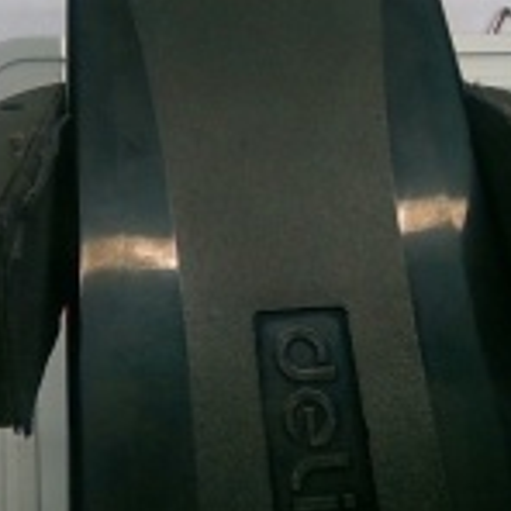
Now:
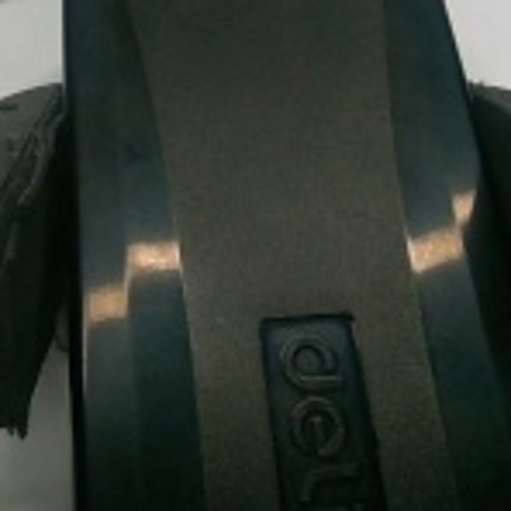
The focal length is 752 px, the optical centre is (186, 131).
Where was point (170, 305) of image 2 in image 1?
moved
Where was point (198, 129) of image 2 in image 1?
moved
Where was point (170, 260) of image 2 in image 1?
moved
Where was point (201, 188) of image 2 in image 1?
moved
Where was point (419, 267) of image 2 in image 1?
moved
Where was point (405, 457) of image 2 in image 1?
on the gripper
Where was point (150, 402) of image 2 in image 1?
on the gripper
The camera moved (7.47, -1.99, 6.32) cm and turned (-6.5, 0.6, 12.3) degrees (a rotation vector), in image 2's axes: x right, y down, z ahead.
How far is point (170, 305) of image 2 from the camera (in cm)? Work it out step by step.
In image 1: it moved, so can't triangulate
Estimated depth ≈ 7.1 cm
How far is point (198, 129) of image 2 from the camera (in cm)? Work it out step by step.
In image 1: it moved, so can't triangulate
Estimated depth ≈ 8.0 cm
